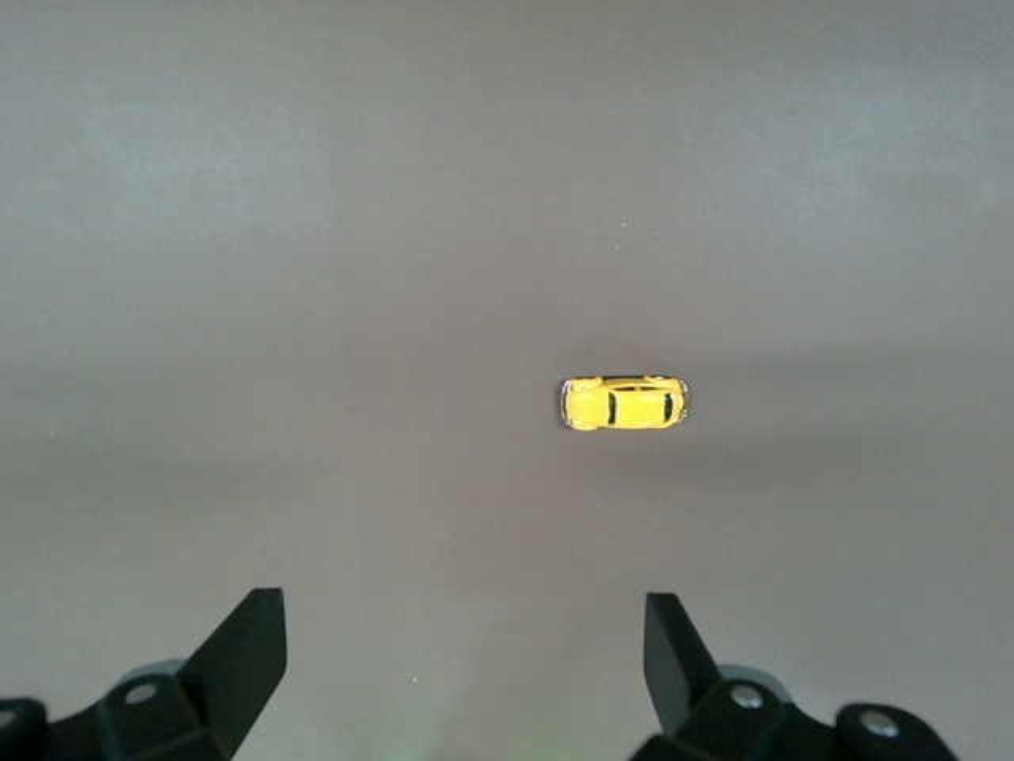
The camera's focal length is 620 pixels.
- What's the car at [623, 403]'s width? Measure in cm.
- 4.5 cm
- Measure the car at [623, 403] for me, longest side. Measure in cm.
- 11.1 cm
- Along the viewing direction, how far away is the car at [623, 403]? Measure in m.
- 0.531 m
